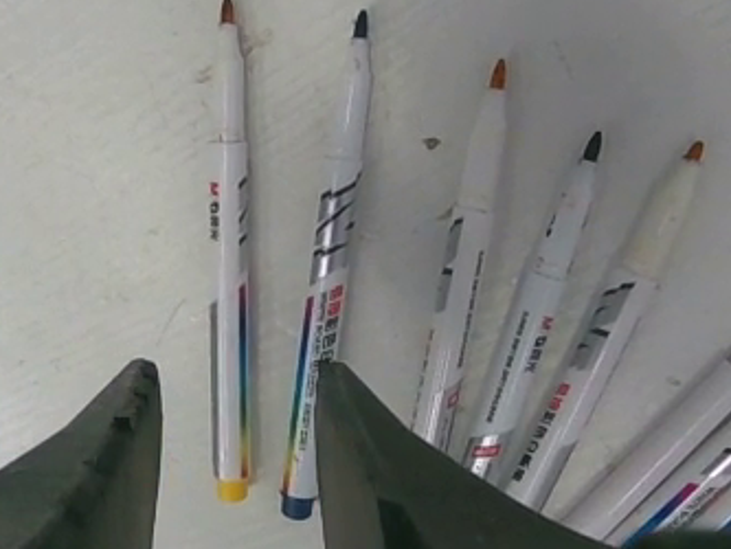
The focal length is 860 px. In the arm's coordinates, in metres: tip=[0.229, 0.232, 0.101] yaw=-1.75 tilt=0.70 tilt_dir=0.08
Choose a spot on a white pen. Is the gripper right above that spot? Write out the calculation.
White pen: pixel (323, 306)
Where the gripper would land: (303, 286)
Offset right in the image ≈ 0.006 m
Offset up in the image ≈ -0.005 m
Image right, in the arm's axes = (cos(yaw), sin(yaw)) = (cos(-1.75), sin(-1.75)) = (-0.178, -0.984)
Image up, in the arm's axes = (-sin(yaw), cos(yaw)) = (0.984, -0.178)
Move = offset right * image right + offset up * image up = 0.006 * (-0.178, -0.984) + (-0.005) * (0.984, -0.178) = (-0.006, -0.005) m
Target = tip + move = (0.229, 0.232) + (-0.006, -0.005) = (0.223, 0.227) m
Length of the move = sqrt((-0.006)^2 + (-0.005)^2) = 0.008 m
Lined up (within 0.02 m)? 0.008 < 0.02, so yes
